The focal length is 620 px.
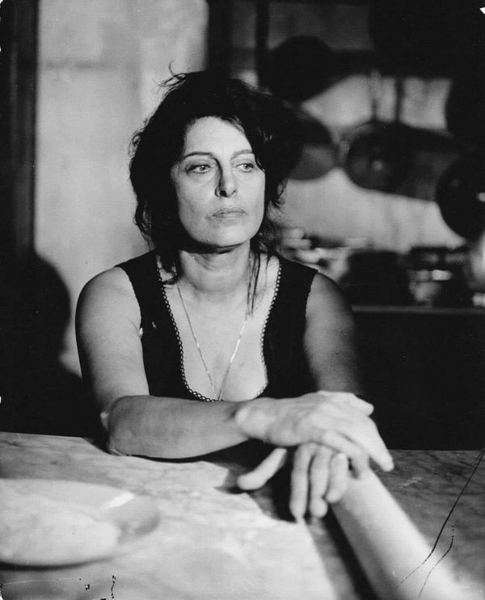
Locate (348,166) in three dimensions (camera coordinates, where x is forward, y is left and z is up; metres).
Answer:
(3.35, -0.58, 0.72)

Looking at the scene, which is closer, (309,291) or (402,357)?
(309,291)

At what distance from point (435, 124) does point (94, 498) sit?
320 centimetres

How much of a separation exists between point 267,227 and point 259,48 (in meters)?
1.96

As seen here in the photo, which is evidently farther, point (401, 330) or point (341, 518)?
point (401, 330)

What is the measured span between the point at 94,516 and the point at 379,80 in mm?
3225

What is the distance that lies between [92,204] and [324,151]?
209 centimetres

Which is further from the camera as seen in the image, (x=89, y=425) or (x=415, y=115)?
(x=415, y=115)

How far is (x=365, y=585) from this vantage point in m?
0.67

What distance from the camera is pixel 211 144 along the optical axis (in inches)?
46.8

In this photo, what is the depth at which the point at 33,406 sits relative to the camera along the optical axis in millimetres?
1658

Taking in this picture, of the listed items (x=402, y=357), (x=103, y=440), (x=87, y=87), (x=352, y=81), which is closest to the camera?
(x=103, y=440)

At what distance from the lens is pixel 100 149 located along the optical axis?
1.62m

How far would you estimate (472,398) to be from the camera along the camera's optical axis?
170 cm

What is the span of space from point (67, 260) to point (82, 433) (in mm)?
466

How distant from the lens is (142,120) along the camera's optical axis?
142cm

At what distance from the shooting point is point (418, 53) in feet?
9.94

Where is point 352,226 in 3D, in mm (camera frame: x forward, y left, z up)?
(3557, -632, 424)

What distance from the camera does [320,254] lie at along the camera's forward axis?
318cm

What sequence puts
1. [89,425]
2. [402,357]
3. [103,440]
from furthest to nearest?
[402,357], [89,425], [103,440]

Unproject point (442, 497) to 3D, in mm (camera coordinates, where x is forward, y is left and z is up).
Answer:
(824, -267, -265)

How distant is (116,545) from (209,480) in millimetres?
169

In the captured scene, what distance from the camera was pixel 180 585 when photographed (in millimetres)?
677
